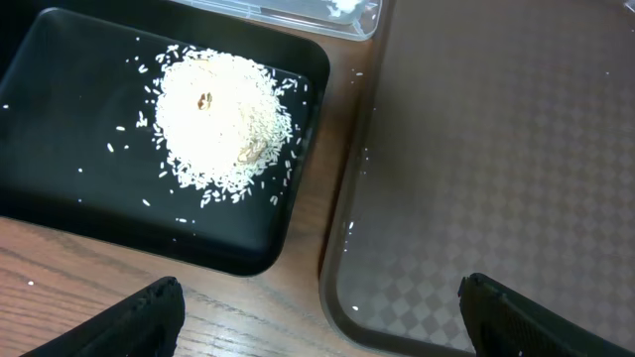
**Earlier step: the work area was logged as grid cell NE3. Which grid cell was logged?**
Grid cell NE3

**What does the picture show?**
Two dark trays sit on a wooden table, one holding a pile of small white grains, with a clear container at the top edge and dark gripper fingers at the bottom.

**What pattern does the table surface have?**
Wood grain

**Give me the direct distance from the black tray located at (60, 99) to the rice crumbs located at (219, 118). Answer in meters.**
Around 0.132 m.

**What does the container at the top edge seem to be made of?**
It seems to be made of clear plastic.

